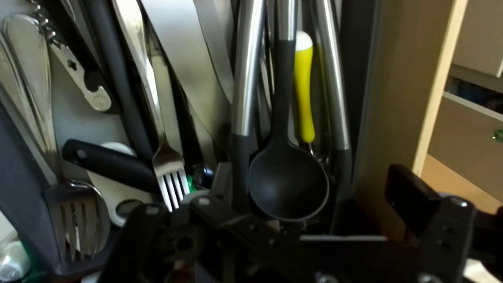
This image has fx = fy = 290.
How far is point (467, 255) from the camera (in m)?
0.082
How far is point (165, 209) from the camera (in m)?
0.109
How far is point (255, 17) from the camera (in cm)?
22.6
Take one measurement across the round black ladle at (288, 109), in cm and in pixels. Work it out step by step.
Physical size ≈ 16.5 cm
Edges: (288, 40), (288, 221)
Size in pixels = 221 − 40 = 181 px
